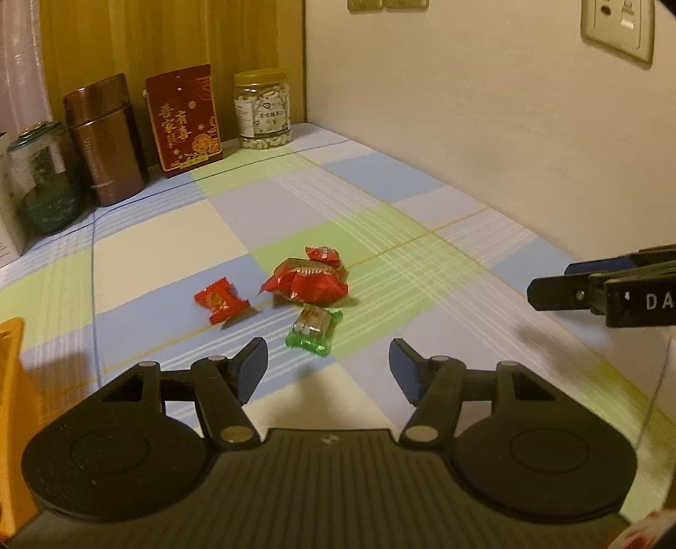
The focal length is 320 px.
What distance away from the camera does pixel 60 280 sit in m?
0.275

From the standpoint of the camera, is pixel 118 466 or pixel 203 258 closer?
pixel 118 466

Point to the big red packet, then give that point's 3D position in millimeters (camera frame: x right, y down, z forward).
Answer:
[306, 285], at (-18, 13, 236)

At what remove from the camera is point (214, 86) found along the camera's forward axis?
488mm

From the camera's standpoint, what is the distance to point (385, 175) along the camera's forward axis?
43.7 cm

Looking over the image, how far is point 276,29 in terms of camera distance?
1.591 ft

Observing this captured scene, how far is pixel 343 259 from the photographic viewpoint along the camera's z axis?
298 millimetres

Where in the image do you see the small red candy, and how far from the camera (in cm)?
(220, 300), 23.4 cm

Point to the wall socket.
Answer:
(619, 25)

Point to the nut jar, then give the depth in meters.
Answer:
(262,110), 0.478 meters

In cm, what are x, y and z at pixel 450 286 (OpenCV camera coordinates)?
(10.7, 1.8, 26.7)

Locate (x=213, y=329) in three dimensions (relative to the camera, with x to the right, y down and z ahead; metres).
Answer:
(-0.091, 0.049, 0.233)

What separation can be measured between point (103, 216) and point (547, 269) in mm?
583

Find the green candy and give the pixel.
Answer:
[313, 326]

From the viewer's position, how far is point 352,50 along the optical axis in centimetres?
45.6

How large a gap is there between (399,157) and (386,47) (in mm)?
187

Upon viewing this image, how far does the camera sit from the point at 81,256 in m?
0.309

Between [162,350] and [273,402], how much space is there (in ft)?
0.330

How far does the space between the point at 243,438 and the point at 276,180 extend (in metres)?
0.408

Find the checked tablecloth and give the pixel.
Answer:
[178, 236]

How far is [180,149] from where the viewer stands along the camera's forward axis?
43.7cm

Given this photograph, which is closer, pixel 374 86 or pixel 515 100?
pixel 515 100

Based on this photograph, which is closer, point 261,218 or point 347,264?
point 347,264
